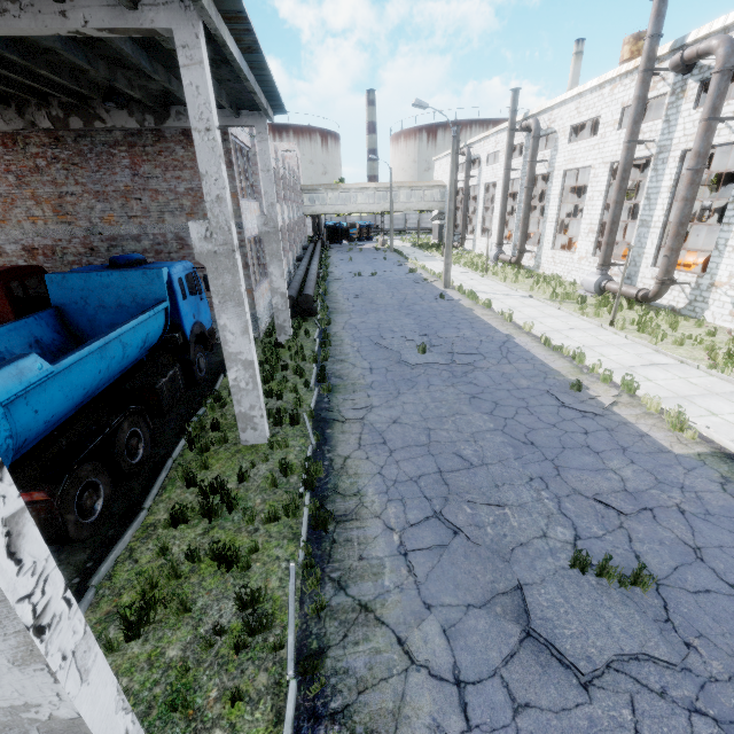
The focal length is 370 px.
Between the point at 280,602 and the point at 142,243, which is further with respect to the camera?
the point at 142,243

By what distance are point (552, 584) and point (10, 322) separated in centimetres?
1137

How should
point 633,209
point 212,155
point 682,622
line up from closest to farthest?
1. point 682,622
2. point 212,155
3. point 633,209

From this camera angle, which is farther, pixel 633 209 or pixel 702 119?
pixel 633 209

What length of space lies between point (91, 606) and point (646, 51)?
26608 mm

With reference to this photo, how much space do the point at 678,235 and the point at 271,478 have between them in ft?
62.8

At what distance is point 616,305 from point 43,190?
22080 millimetres

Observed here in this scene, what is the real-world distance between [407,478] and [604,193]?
74.3 ft

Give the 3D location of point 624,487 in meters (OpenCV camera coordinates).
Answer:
(4.85, 2.28, 6.91)

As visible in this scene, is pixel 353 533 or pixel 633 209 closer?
pixel 353 533

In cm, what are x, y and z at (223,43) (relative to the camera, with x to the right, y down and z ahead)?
(-252, -568, 644)

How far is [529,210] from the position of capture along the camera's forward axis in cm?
2767

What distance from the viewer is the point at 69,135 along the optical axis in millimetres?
12227

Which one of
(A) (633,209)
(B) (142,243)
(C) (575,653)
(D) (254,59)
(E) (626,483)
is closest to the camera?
(C) (575,653)

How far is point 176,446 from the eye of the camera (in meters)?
8.37

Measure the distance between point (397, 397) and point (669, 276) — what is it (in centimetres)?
1479

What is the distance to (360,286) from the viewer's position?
25672 millimetres

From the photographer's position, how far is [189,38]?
18.6 feet

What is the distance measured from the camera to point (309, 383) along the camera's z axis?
11180 millimetres

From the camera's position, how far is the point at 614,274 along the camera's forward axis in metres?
21.0

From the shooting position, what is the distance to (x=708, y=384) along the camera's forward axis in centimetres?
1057

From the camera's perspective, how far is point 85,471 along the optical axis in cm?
611

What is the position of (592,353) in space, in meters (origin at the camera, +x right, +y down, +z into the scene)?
(7.97, -0.47, 12.98)
